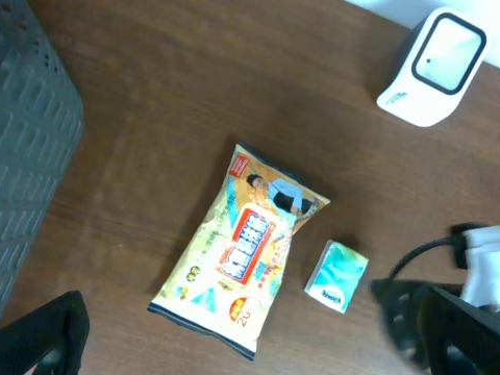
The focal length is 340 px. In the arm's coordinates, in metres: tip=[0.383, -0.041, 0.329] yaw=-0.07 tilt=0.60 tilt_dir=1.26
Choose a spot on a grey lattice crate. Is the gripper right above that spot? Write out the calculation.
Grey lattice crate: pixel (6, 115)
Going straight down, the gripper lands at: (212, 248)
Gap right in the picture ≈ -0.151 m
Gap up in the picture ≈ 0.099 m
Picture right, in the arm's axes = (cos(yaw), sin(yaw)) = (cos(-0.07), sin(-0.07)) = (0.998, -0.070)
Picture up, in the arm's axes = (-sin(yaw), cos(yaw)) = (0.070, 0.998)
Move = gap right · picture right + gap up · picture up = -0.151 · (0.998, -0.070) + 0.099 · (0.070, 0.998) = (-0.144, 0.109) m
Goal = tip + move = (0.383, -0.041) + (-0.144, 0.109) = (0.239, 0.068) m
Length of the move = √((-0.144)² + 0.109²) = 0.181 m
Lined up (within 0.02 m)? 0.181 ≥ 0.02, so no
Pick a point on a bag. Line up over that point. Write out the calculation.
Bag: pixel (219, 291)
Going straight down, the gripper lands at: (212, 248)
Gap right in the picture ≈ 0.009 m
Gap up in the picture ≈ -0.048 m
Picture right, in the arm's axes = (cos(yaw), sin(yaw)) = (cos(-0.07), sin(-0.07)) = (0.998, -0.070)
Picture up, in the arm's axes = (-sin(yaw), cos(yaw)) = (0.070, 0.998)
Move = gap right · picture right + gap up · picture up = 0.009 · (0.998, -0.070) + (-0.048) · (0.070, 0.998) = (0.006, -0.049) m
Goal = tip + move = (0.383, -0.041) + (0.006, -0.049) = (0.389, -0.090) m
Length of the move = √(0.006² + (-0.049)²) = 0.049 m
Lined up to begin with (within 0.02 m)? 0.049 ≥ 0.02, so no
